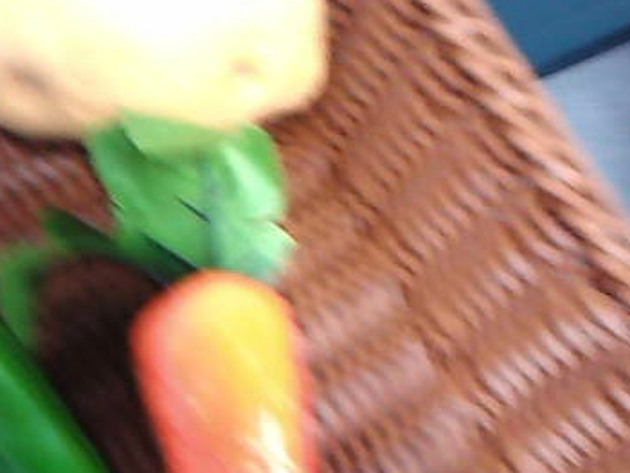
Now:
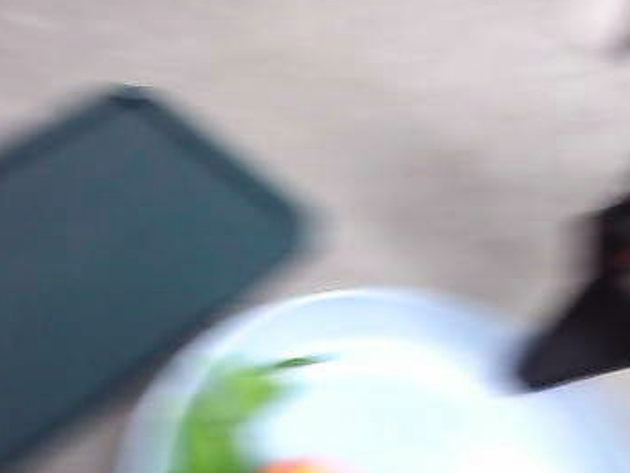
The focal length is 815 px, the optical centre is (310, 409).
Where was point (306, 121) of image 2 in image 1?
out of view
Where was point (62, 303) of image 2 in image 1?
out of view
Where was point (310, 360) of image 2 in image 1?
out of view
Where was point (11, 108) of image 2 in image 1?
out of view
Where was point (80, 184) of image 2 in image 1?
out of view
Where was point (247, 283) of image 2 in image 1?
out of view
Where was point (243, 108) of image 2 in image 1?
out of view
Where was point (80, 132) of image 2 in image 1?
out of view
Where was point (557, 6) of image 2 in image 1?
out of view
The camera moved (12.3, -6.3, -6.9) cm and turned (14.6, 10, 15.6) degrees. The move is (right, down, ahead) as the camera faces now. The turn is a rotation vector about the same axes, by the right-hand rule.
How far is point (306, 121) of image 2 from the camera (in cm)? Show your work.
In image 1: out of view, so can't triangulate
Estimated depth ≈ 51.9 cm
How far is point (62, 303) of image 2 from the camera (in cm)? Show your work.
In image 1: out of view, so can't triangulate
Estimated depth ≈ 40.6 cm
